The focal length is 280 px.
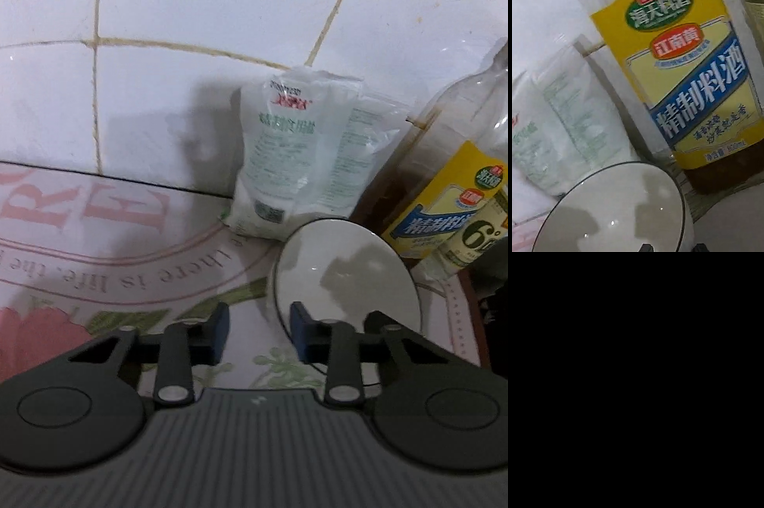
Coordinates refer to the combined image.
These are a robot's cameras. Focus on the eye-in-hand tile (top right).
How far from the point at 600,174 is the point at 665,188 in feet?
0.194

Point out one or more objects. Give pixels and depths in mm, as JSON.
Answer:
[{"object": "white bowl", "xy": [609, 213], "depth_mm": 193}, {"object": "cooking-wine bottle", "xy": [687, 77], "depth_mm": 169}]

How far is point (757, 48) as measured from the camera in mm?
211

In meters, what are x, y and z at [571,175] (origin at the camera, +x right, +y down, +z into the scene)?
(-0.057, 0.040, 0.234)

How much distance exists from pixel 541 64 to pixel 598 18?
84 millimetres

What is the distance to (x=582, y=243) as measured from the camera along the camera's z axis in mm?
184

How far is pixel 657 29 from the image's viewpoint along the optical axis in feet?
0.505

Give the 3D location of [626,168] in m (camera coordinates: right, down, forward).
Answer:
(-0.008, 0.030, 0.194)

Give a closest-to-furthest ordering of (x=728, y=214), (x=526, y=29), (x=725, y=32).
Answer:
1. (x=725, y=32)
2. (x=728, y=214)
3. (x=526, y=29)

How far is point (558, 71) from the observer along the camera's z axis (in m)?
0.216

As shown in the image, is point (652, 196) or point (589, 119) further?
point (589, 119)

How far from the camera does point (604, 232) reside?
0.621 ft

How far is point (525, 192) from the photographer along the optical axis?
1.053 ft

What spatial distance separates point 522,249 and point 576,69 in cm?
22.7

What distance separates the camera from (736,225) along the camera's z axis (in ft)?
0.605

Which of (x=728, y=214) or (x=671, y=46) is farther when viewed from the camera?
(x=728, y=214)

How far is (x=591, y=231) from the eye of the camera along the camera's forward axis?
18.9cm

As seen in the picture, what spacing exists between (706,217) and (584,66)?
0.151 metres
